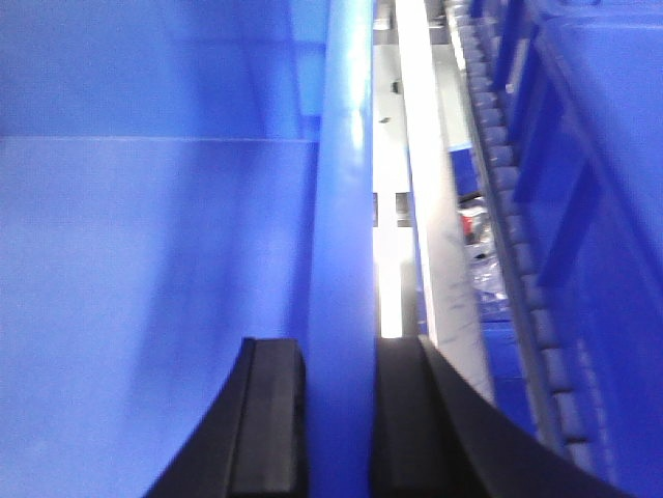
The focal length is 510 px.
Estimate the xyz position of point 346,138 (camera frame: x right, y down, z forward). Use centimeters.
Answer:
(0.5, -2.9, 15.7)

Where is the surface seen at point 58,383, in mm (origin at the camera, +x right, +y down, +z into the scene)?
(-140, 78, 265)

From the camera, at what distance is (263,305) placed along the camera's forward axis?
0.930ft

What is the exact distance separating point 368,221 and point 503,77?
480 mm

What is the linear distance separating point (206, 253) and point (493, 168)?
12.38 inches

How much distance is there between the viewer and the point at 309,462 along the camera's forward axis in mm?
89

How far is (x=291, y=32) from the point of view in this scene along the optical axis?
0.884 feet

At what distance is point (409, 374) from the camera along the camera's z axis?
9.6cm

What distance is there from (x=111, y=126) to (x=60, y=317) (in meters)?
0.128

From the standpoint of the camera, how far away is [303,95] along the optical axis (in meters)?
0.311

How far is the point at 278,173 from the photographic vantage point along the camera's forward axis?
33.4 cm

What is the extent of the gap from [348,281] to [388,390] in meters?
0.035

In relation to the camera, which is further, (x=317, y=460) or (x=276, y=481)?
(x=317, y=460)

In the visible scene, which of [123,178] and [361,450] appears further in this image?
[123,178]

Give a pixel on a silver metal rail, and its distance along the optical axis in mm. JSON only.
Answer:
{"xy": [425, 156], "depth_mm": 464}

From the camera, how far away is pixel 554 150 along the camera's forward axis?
0.371 m

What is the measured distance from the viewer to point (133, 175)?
1.082 ft

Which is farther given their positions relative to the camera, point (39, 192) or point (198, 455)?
point (39, 192)
